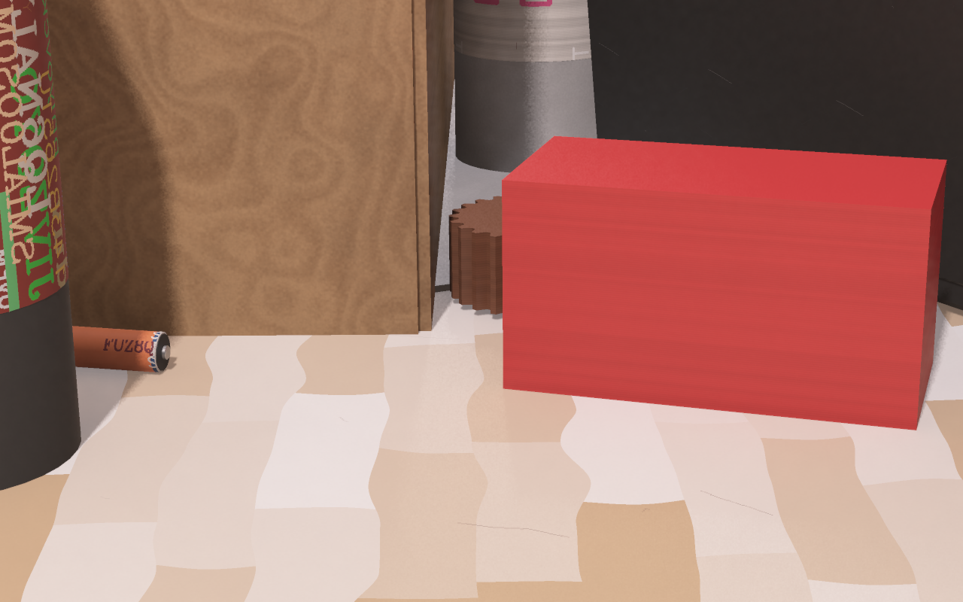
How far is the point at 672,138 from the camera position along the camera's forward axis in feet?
2.00

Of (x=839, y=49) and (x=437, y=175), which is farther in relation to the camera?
(x=437, y=175)

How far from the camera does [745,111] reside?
0.57 m

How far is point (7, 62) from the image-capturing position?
0.40 m

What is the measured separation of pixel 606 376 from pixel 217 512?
0.11 metres

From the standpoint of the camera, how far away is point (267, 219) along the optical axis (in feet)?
1.65

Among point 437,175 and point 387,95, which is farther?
point 437,175

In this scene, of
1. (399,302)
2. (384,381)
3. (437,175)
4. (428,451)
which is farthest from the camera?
(437,175)

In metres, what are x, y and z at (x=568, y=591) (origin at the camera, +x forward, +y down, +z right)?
(0.367, 0.056, 0.017)

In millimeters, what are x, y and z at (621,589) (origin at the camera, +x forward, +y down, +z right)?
(368, 56, 27)

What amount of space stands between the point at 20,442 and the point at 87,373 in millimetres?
71

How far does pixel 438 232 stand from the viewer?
0.59 meters

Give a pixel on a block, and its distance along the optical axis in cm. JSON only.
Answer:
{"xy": [724, 278], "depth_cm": 44.7}

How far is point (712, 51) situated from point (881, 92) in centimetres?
7.1

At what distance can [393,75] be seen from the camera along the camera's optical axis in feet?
1.61

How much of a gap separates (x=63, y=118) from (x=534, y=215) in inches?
5.15

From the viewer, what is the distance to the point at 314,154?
49.8cm

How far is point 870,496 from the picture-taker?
40.9 centimetres
